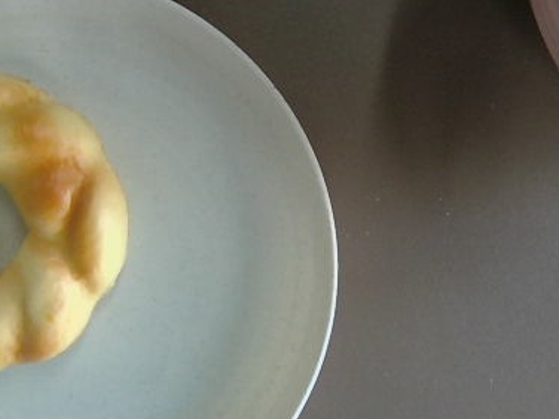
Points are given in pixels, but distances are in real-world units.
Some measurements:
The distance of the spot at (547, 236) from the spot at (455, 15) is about 3.6 inches.
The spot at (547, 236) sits 10.4 inches from the camera.
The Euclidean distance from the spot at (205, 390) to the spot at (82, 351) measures 1.9 inches.
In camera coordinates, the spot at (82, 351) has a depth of 10.1 inches.
